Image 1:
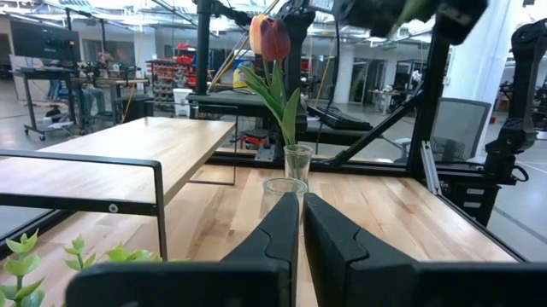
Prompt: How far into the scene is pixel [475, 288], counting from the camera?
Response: Roughly 3.5 cm.

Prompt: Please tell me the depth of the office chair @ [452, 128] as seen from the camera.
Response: Roughly 223.7 cm.

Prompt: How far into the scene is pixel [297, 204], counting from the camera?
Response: Roughly 9.2 cm.

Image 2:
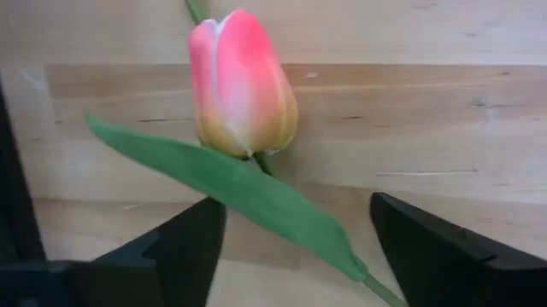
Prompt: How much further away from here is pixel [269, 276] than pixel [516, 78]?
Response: Roughly 5.5 cm.

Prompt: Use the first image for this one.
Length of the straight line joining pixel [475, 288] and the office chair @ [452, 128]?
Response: Roughly 262.8 cm.

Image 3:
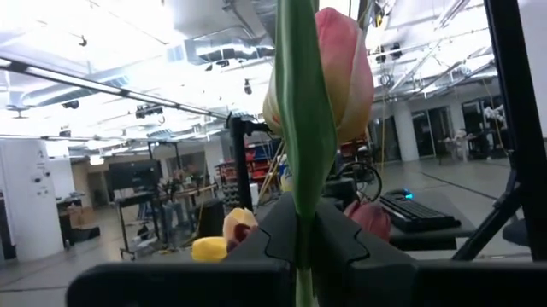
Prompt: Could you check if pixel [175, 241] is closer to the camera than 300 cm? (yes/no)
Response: No.

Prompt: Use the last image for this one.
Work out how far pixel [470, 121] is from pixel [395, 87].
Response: Roughly 143.2 cm.

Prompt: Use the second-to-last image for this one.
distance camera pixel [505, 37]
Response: Roughly 9.6 cm.

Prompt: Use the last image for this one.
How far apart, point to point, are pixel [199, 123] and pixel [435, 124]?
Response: Roughly 409.7 cm.

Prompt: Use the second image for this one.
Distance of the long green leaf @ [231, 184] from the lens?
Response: Roughly 9.5 cm.

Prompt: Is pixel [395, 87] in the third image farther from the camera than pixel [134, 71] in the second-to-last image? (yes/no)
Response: Yes.

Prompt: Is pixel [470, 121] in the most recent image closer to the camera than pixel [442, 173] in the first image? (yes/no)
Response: No.

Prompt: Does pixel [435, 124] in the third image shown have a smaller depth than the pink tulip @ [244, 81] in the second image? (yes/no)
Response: No.

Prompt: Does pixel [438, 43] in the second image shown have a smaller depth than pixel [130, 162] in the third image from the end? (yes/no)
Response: Yes.

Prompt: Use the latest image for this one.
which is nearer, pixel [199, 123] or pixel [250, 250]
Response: Pixel [250, 250].

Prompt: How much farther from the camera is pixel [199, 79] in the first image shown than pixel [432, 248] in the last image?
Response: 32.9 cm.

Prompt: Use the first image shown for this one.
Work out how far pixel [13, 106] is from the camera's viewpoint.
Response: Roughly 356.9 cm.

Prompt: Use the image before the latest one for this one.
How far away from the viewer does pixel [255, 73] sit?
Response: Roughly 8.6 cm.

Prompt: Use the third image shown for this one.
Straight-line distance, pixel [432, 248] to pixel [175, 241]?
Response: Roughly 367.4 cm.

